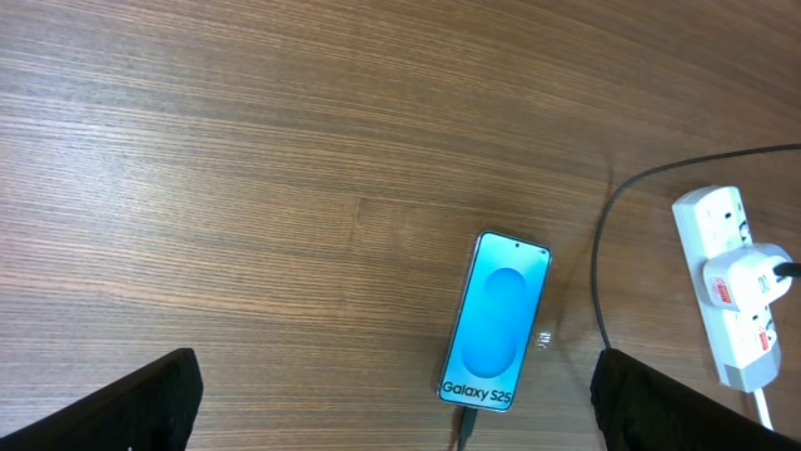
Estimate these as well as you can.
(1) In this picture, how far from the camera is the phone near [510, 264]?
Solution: ~34.1 cm
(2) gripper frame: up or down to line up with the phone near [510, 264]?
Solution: down
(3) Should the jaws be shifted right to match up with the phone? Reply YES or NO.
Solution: YES
